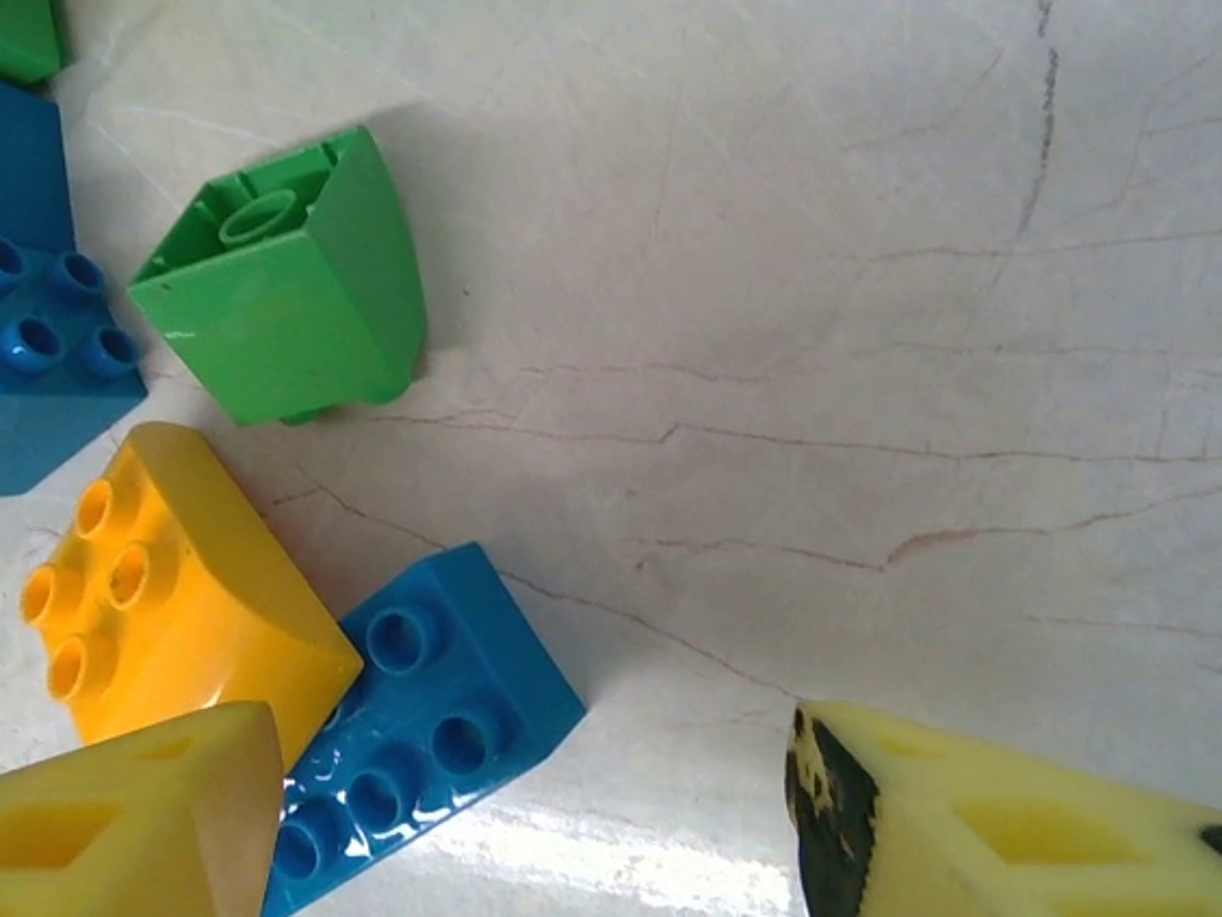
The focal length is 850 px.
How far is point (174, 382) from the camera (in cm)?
15.7
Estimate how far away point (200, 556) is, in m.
0.12
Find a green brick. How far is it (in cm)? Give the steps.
Location: (293, 293)
Edge pixels: (165, 342), (412, 247)
Size in pixels = sqrt((412 - 165)**2 + (342 - 247)**2) = 265 px
Actual size ~ 4.0 cm
Depth = focal length * actual size / size in pixels = 850 * 4.0 / 265 = 12.8 cm
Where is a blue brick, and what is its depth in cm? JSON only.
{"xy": [423, 735], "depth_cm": 11.8}
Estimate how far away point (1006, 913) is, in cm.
5.4
